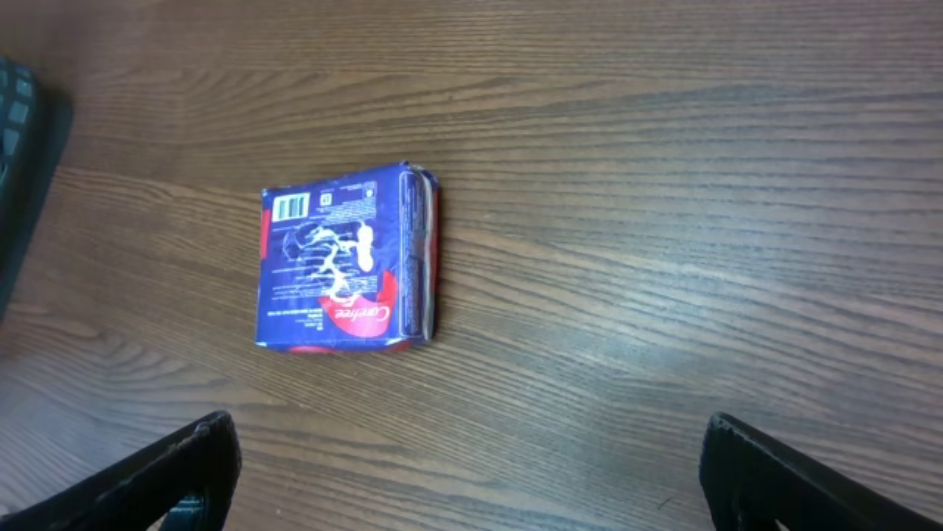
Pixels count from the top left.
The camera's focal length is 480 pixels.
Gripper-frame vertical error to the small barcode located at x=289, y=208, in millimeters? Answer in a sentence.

The TCP, moving up or down in gripper coordinates to center on the small barcode located at x=289, y=208, needs to go 35 mm down.

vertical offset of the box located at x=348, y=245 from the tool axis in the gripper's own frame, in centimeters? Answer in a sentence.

The gripper's vertical error to the box located at x=348, y=245, expressed in its own frame, is 4.9 cm down.

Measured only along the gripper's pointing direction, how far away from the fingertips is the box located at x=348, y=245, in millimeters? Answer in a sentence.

The approach depth from the fingertips to the box located at x=348, y=245 is about 220 mm.

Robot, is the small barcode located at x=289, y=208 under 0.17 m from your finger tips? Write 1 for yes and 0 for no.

0

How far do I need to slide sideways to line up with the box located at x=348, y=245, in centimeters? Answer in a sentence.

The lateral offset of the box located at x=348, y=245 from the gripper fingertips is 8.0 cm to the left.

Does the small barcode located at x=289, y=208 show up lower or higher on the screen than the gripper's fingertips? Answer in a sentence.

The small barcode located at x=289, y=208 is higher in the image.

